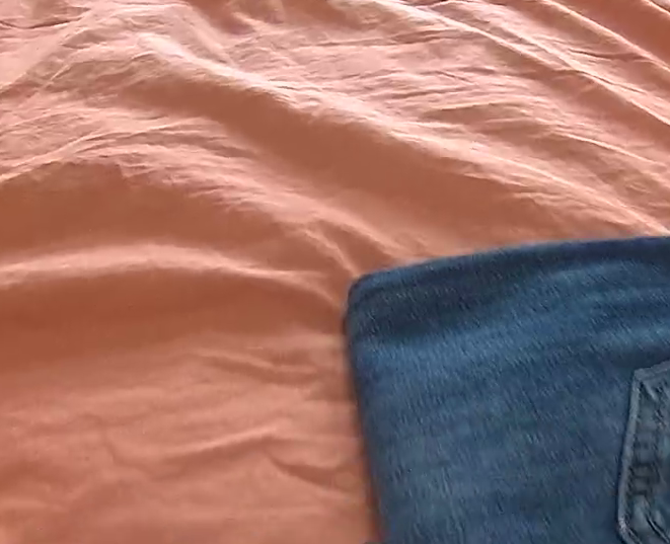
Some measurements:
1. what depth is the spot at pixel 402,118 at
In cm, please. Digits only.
41.6
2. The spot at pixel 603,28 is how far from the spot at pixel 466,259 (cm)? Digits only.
31.8
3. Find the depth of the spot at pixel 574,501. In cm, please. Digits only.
21.6
